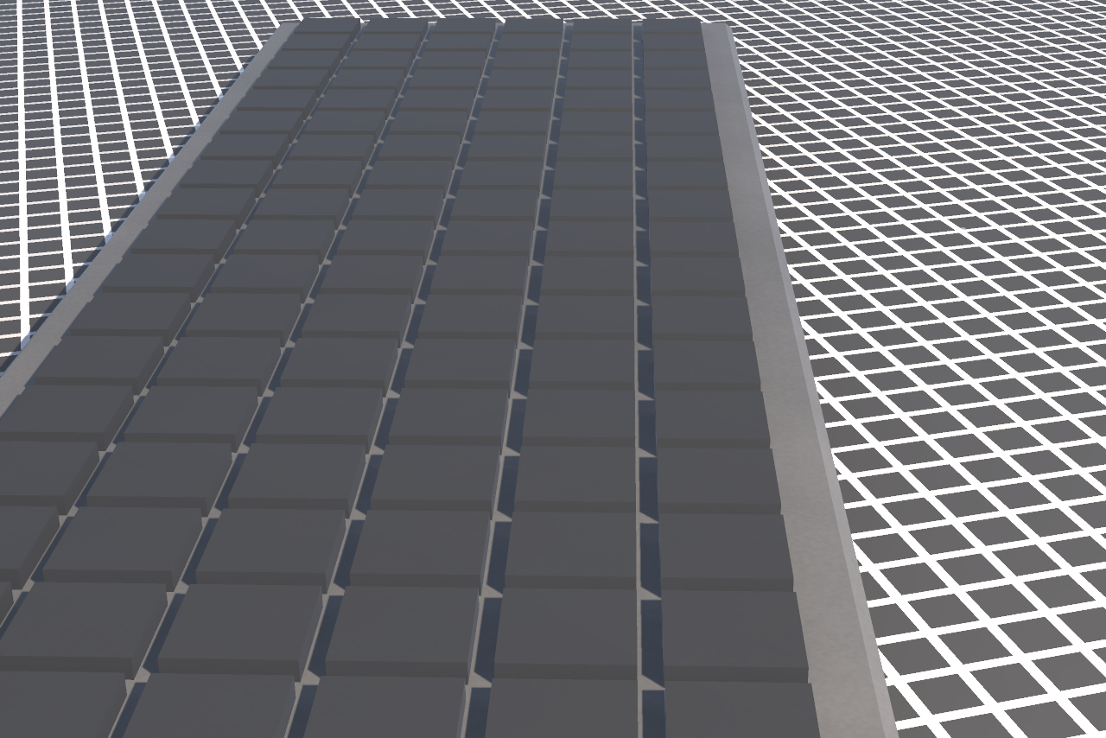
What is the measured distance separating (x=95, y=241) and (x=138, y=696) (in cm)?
19.6

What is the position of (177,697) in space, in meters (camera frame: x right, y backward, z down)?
(-0.041, -0.189, 0.036)

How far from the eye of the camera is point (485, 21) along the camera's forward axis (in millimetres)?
485

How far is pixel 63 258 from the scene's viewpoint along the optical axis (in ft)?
1.19

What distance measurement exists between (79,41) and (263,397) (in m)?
0.31

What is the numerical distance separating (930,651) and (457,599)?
64mm

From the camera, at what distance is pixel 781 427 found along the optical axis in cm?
25.6

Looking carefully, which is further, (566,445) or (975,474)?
(975,474)

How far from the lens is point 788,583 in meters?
0.21

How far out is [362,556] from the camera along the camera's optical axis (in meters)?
0.22

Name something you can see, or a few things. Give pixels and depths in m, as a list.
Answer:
- keyboard (438, 415): 0.254 m

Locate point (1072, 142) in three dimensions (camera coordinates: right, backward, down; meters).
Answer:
(0.129, -0.433, -0.056)

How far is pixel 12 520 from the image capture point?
22.6 cm

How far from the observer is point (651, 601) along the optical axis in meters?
0.21

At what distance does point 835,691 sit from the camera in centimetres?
19.4

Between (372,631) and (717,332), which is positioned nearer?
(372,631)

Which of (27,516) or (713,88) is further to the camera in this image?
(713,88)

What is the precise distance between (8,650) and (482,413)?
0.08m
